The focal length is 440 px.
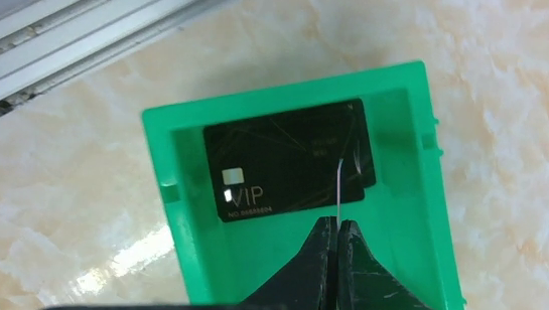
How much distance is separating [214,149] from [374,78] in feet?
0.343

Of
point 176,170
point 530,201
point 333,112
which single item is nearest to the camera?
point 176,170

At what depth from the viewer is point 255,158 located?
0.252 metres

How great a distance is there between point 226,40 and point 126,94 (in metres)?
0.062

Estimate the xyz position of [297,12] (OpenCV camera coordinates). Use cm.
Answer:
(1.4, -8.2, 25.6)

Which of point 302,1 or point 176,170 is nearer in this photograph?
point 176,170

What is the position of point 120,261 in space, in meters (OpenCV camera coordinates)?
(-0.088, 0.062, 0.262)

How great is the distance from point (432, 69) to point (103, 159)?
0.200 m

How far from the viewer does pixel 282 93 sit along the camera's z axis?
183 mm

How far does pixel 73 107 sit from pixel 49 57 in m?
0.039

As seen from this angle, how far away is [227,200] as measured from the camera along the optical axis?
254mm

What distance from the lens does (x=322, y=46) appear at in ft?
0.845

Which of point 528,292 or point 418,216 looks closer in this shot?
point 418,216

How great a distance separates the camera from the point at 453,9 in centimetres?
25.9

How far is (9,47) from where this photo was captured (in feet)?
0.934

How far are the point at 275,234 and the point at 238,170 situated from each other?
0.045 m

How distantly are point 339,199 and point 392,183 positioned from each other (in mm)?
36

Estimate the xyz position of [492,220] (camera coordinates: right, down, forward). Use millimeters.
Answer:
(144, 44, 270)

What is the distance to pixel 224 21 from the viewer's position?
255mm

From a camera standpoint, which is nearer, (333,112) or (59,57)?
(333,112)

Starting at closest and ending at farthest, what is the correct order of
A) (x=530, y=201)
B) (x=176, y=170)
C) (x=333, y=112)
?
(x=176, y=170), (x=333, y=112), (x=530, y=201)

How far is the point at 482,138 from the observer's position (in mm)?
266

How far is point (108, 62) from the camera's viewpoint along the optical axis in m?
0.254
